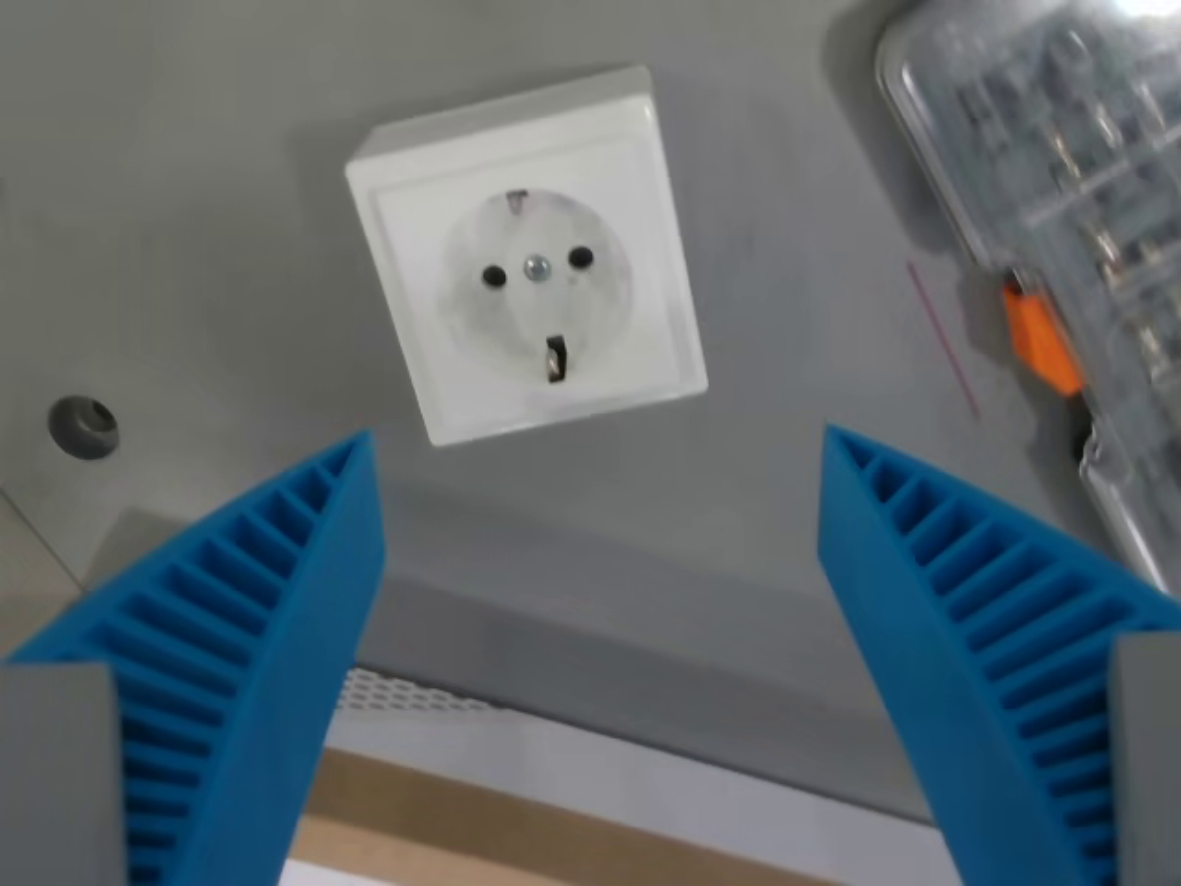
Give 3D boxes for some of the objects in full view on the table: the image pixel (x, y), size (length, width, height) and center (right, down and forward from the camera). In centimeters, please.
1. white power socket: [526, 248], [6.3, 6.0, 5.0], [-1.1, -4.3, 24.6] cm

